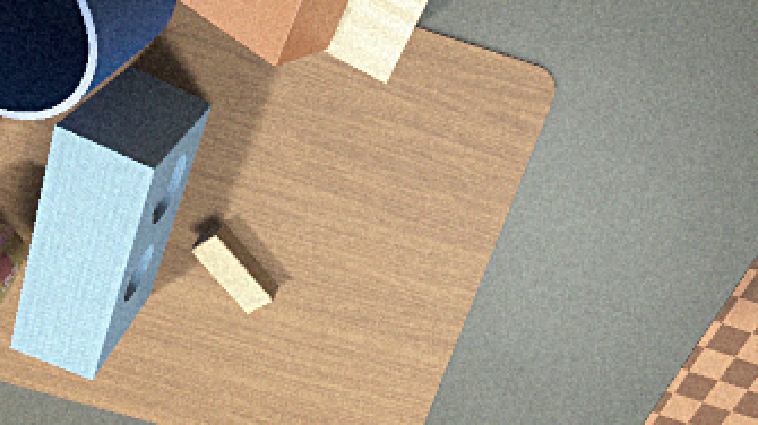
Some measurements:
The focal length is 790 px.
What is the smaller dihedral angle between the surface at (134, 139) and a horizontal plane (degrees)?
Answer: Approx. 90°.
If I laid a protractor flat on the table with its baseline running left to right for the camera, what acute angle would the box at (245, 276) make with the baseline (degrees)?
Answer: Approx. 55°.
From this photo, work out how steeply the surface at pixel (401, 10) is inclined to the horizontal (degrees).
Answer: Approx. 0°.
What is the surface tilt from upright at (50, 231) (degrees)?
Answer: Approx. 90°.
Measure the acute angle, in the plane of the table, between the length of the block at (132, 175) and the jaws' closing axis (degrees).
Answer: Approx. 66°.
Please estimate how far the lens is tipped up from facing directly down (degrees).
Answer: Approx. 31°.
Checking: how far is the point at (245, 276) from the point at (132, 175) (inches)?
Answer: Approx. 5 inches.
